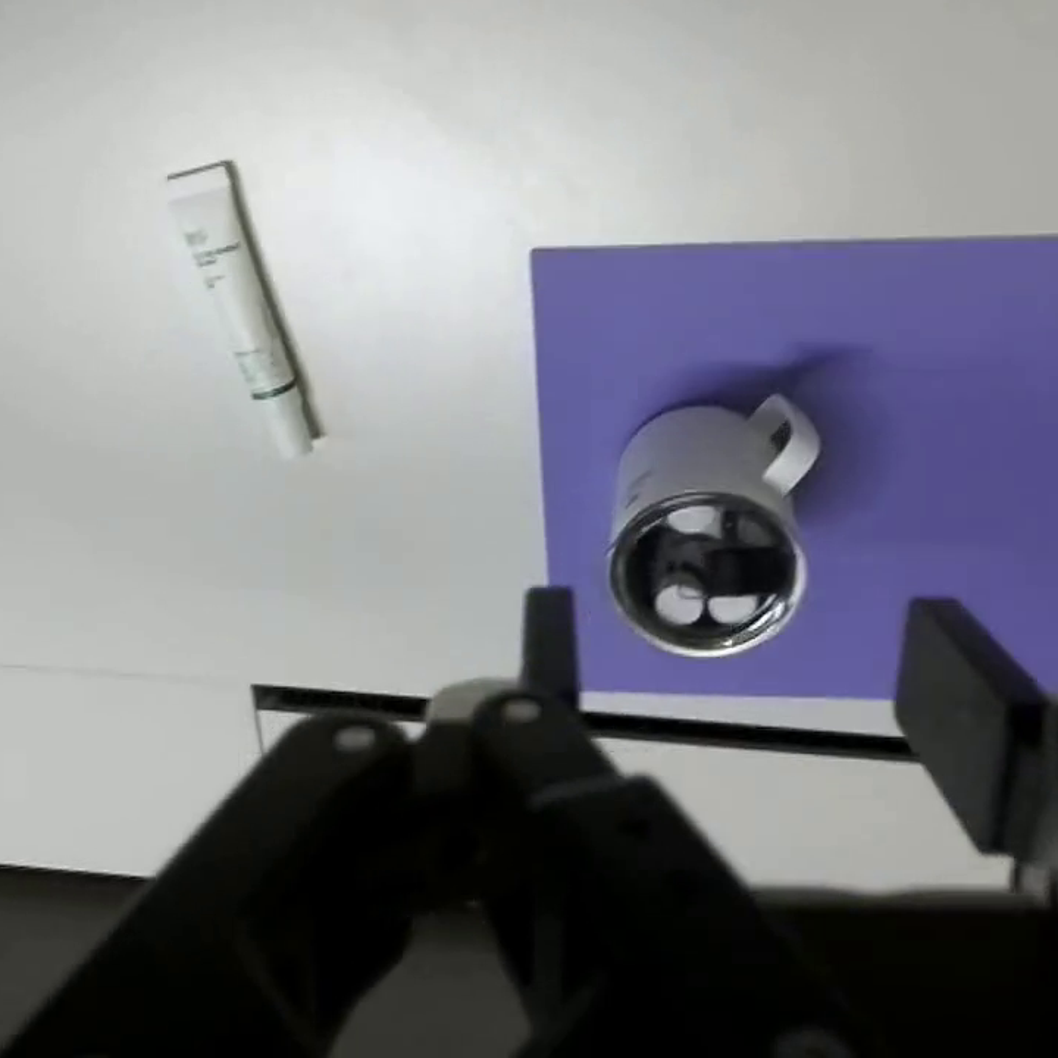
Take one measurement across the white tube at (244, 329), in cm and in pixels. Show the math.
Actual span ≈ 14.1 cm
Opposite edges: (193, 170), (285, 456)
Span in the image = √((285 - 193)² + (456 - 170)²) = 300 px
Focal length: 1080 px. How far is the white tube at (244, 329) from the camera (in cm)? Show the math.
Distance = focal length × actual span / span in the image = 1080 × 14.1 / 300 = 50.8 cm
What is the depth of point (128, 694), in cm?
66.7
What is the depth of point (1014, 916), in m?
0.10
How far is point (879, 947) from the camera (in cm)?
9.0
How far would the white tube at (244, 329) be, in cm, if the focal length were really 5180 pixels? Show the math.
Distance = focal length × actual span / span in the image = 5180 × 14.1 / 300 = 243.5 cm
